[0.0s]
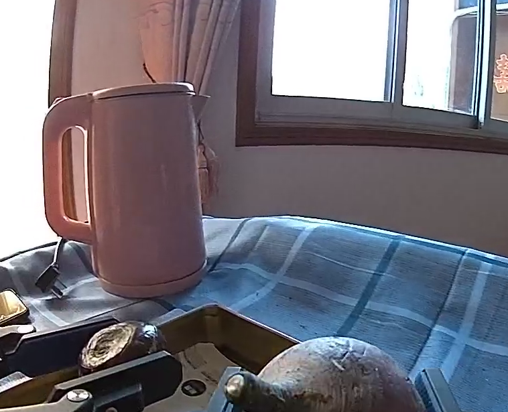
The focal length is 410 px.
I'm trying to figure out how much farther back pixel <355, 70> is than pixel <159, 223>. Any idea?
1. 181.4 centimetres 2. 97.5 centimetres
2. 97.5 centimetres
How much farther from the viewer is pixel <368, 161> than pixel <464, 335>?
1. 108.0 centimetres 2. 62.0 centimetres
1. 108.0 centimetres
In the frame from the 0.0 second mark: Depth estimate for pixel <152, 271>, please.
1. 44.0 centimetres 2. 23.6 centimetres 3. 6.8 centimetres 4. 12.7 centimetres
1. 44.0 centimetres
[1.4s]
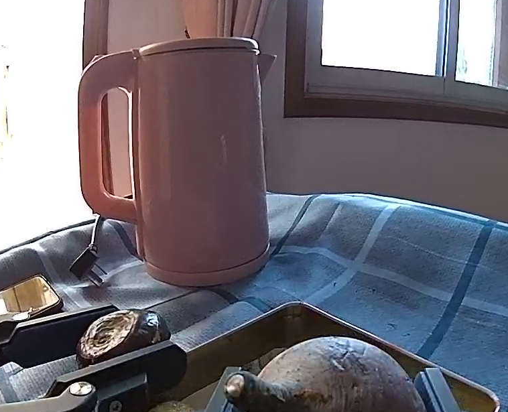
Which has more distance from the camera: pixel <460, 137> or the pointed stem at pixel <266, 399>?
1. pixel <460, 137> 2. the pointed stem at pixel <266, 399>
1. pixel <460, 137>
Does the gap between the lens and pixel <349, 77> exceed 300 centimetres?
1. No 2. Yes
1. No
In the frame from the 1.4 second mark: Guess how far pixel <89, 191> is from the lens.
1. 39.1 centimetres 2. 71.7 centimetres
1. 39.1 centimetres
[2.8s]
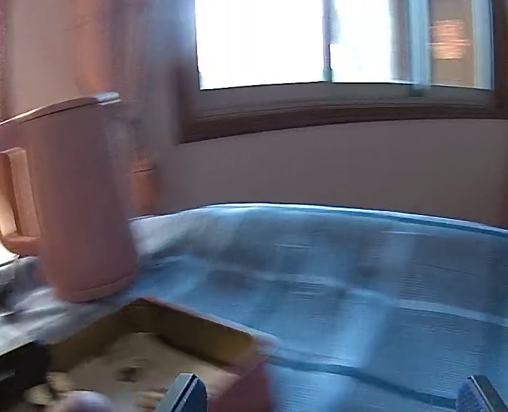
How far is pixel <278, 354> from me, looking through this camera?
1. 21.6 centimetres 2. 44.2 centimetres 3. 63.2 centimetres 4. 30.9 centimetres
4. 30.9 centimetres
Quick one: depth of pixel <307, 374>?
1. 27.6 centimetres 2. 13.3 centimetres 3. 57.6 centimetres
1. 27.6 centimetres
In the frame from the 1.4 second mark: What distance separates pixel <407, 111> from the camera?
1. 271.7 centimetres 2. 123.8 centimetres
2. 123.8 centimetres
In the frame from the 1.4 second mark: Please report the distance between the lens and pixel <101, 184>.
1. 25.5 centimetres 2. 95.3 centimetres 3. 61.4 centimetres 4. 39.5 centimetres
4. 39.5 centimetres
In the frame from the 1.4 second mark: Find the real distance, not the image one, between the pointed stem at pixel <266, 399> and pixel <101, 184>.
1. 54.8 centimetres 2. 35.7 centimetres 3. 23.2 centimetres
2. 35.7 centimetres
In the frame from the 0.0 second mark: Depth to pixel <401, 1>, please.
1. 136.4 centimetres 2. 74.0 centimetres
1. 136.4 centimetres
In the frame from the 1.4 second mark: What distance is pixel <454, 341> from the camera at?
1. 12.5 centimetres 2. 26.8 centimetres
2. 26.8 centimetres
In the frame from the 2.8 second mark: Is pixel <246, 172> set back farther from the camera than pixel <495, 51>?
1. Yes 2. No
2. No
